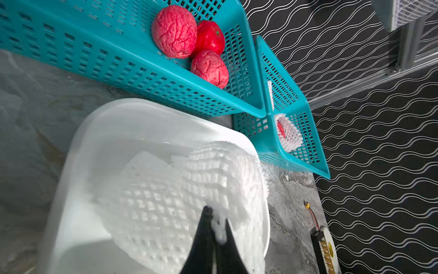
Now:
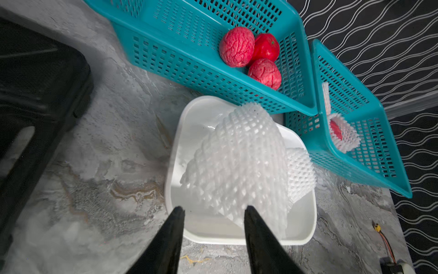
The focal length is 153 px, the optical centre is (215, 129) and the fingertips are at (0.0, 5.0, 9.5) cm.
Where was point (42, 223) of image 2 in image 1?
out of view
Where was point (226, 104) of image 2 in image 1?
[162, 110]
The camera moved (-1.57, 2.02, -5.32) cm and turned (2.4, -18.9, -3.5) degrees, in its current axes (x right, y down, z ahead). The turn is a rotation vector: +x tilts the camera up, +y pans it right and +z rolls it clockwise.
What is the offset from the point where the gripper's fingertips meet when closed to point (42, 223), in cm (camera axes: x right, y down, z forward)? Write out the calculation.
Same point in image 1: out of view, so can't triangulate
Depth by eye ~ 14.9 cm
Right of the camera ~ -16.9 cm
Down from the camera ~ 8.6 cm
From the fingertips = (right, down, depth) - fingertips = (-16.9, 8.6, 14.9) - (0.0, 5.0, 9.5) = (-16.9, 3.6, 5.4) cm
Would the fingertips close on that exact spot? no
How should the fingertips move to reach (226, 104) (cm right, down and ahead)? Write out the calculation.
Same point in image 1: (162, 110)
Lens distortion: small, but non-square pixels can throw off triangulation
Depth by eye ~ 22.2 cm
Right of the camera ~ 1.5 cm
Down from the camera ~ -3.4 cm
From the fingertips = (right, down, depth) - fingertips = (1.5, -3.4, 22.2) - (0.0, 5.0, 9.5) = (1.5, -8.4, 12.7) cm
Would the fingertips close on that exact spot? no
